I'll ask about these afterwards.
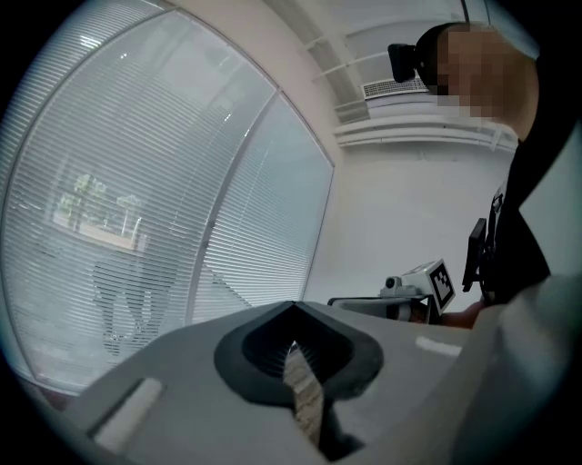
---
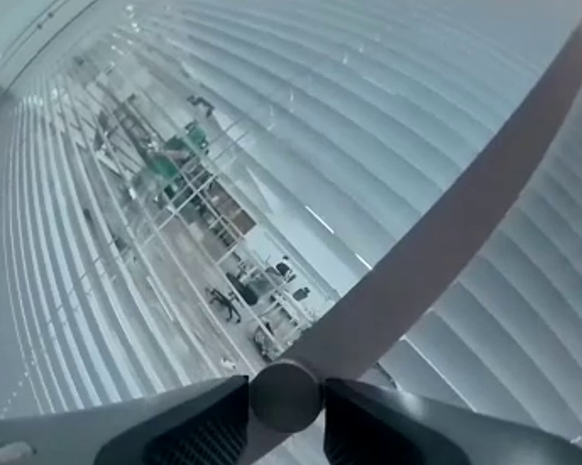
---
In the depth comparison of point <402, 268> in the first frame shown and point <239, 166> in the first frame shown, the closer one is point <239, 166> in the first frame shown.
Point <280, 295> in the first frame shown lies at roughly 110.1 cm from the camera.
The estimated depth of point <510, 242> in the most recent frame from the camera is 13.8 cm.
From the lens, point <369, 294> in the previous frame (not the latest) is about 114.5 cm away.
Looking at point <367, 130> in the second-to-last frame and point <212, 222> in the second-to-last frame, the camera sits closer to point <212, 222> in the second-to-last frame.
